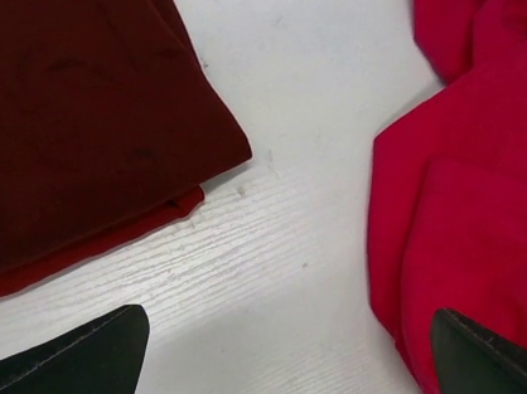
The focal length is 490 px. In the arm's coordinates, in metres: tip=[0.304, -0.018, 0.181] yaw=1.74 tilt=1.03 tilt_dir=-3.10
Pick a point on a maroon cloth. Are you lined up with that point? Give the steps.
Maroon cloth: at (68, 125)
Spot straight below the gripper: (247, 324)
Offset right in the picture ≈ -0.098 m
Offset up in the picture ≈ 0.101 m
Picture right, in the arm's axes = (cos(yaw), sin(yaw)) = (cos(1.74), sin(1.74)) = (-0.168, 0.986)
Picture up, in the arm's axes = (-sin(yaw), cos(yaw)) = (-0.986, -0.168)
Move = offset right × picture right + offset up × picture up = -0.098 × (-0.168, 0.986) + 0.101 × (-0.986, -0.168) = (-0.083, -0.114) m
Target = tip + move = (0.304, -0.018) + (-0.083, -0.114) = (0.221, -0.132) m
Length of the move = √((-0.083)² + (-0.114)²) = 0.141 m
Lined up (within 0.02 m)? 0.141 ≥ 0.02, so no
